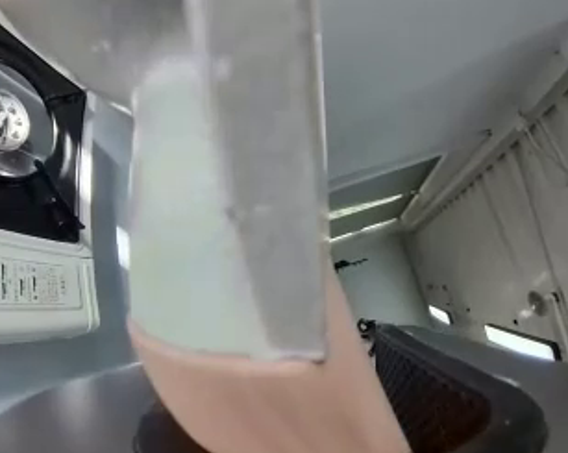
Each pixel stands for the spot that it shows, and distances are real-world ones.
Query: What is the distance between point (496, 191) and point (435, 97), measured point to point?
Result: 1.7 m.
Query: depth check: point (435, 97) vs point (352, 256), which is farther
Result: Point (352, 256).
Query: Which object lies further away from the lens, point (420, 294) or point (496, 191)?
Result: Point (420, 294).
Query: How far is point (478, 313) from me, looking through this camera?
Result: 3.3 m.
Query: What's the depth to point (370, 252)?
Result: 5.0 m.
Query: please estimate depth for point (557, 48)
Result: 0.8 m.
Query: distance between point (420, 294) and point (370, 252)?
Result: 1.2 m.
